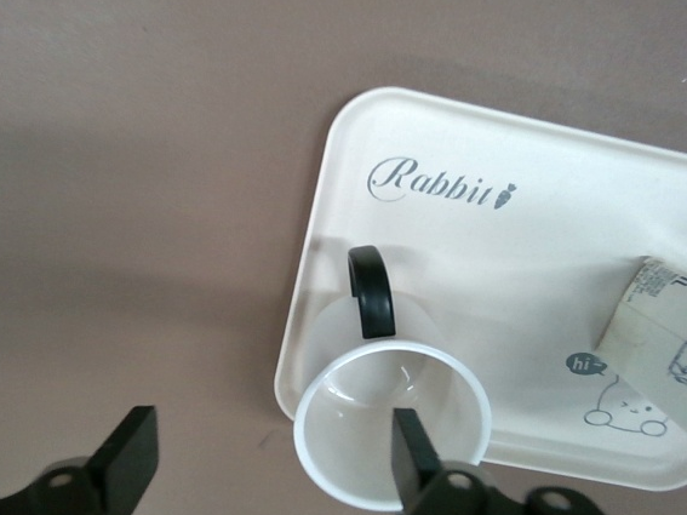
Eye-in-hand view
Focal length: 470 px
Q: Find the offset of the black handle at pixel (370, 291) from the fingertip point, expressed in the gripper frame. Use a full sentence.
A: In the end effector's own frame, reaching the black handle at pixel (370, 291) takes a move of 42 mm right, 43 mm up and 63 mm forward.
